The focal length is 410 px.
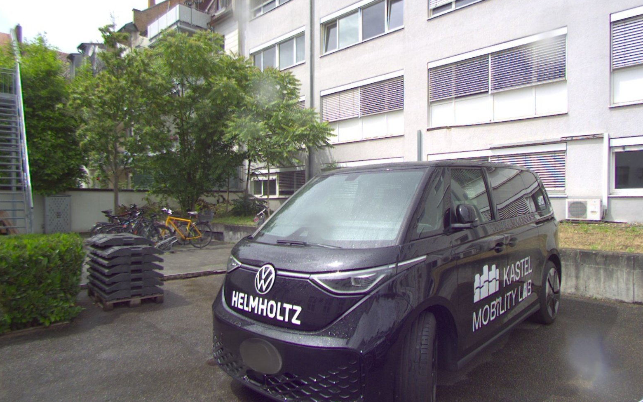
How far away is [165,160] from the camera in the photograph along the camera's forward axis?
580 inches

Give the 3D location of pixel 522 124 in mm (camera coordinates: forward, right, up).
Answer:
(11931, 5866, 2152)

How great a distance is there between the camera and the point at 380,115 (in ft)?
51.7

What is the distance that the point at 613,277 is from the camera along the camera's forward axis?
5.92m

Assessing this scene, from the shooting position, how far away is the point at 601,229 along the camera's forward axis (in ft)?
29.5

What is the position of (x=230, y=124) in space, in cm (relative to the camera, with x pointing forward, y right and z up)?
(1295, -288, 234)

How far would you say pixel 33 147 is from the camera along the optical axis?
15.3 m

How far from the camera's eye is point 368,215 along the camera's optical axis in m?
4.98

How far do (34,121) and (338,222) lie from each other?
15.7 m

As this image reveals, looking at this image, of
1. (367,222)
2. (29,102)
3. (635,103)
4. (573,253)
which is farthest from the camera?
(29,102)

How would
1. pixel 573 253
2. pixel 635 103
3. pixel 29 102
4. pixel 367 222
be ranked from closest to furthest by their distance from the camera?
pixel 367 222, pixel 573 253, pixel 635 103, pixel 29 102

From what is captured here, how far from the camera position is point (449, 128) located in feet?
44.6

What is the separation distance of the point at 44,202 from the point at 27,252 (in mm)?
12911

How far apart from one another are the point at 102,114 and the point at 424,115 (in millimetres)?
10389

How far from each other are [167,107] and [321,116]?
21.4ft

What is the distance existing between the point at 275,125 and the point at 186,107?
323cm

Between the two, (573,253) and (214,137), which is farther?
(214,137)

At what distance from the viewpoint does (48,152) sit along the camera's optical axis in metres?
15.7

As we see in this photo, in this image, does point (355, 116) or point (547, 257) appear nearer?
point (547, 257)

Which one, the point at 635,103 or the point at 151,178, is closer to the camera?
the point at 635,103

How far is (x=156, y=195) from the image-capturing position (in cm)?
1863

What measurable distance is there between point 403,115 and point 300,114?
3.77m

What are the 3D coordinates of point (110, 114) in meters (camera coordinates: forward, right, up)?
(13.17, -6.79, 2.66)
